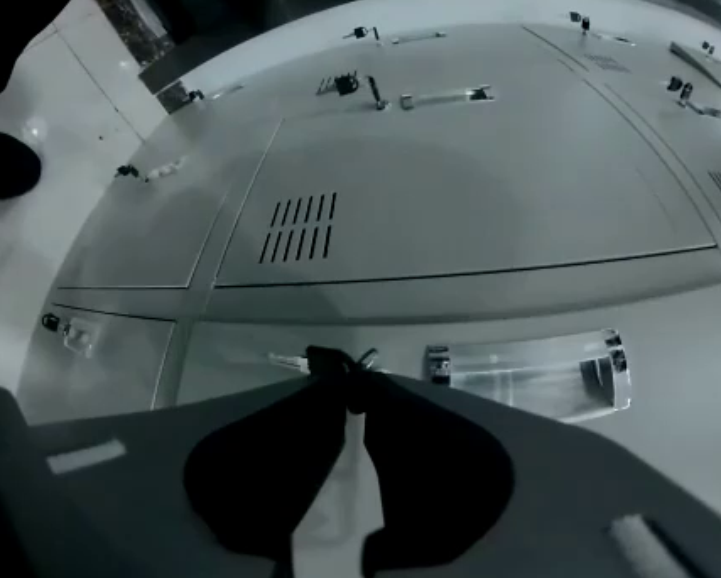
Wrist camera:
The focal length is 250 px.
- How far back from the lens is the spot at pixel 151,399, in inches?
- 7.0 inches
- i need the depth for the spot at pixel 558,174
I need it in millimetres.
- 170 millimetres
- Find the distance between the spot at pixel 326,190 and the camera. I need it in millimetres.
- 221 millimetres
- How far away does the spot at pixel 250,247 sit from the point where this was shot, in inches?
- 8.4 inches
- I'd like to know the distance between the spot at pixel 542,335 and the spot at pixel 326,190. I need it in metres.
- 0.204 metres
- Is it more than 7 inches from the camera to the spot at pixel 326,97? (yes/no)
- yes
